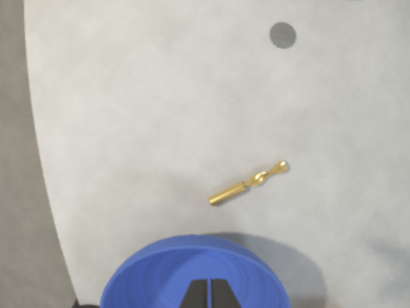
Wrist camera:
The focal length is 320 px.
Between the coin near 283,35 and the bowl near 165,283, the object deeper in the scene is the bowl.
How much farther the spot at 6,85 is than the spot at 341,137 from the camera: 0.611 meters.
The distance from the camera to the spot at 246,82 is 0.293 meters.
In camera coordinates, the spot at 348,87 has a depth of 0.293 meters.
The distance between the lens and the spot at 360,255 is 0.337 meters.
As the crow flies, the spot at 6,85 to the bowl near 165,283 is 0.924 meters.
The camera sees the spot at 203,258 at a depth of 0.330 meters.
